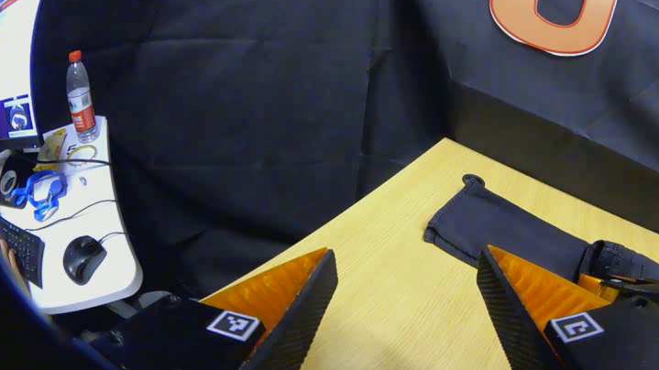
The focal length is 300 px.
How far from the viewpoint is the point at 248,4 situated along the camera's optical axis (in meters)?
0.505

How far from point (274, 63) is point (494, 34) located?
0.498 metres

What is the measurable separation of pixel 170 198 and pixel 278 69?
1.822 ft

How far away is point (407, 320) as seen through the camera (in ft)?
1.137

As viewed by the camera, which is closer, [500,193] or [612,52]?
[612,52]

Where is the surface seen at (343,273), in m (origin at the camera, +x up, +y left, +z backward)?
(-0.146, -0.013, -0.412)

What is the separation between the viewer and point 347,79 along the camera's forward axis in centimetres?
68.6

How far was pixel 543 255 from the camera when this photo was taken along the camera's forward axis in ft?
1.333

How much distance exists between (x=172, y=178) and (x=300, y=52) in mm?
530

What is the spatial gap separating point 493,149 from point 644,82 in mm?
415

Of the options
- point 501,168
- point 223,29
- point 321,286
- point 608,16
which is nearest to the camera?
point 321,286

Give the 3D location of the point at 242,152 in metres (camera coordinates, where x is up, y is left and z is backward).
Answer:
(0.088, 0.236, -0.761)

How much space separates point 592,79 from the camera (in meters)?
0.358

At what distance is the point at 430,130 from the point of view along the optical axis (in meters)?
0.749

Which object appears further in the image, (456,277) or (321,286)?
(456,277)

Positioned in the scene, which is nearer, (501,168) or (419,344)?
(419,344)

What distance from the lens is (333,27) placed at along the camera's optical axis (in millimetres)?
587

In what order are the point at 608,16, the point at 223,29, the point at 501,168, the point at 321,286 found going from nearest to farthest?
the point at 321,286
the point at 608,16
the point at 223,29
the point at 501,168

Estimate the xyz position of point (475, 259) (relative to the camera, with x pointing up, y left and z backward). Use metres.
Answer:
(-0.145, -0.221, -0.416)

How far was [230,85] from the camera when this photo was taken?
62.9cm

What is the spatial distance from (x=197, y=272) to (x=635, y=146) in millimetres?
1427

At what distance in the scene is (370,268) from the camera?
419 mm

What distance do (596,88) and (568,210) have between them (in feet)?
1.068
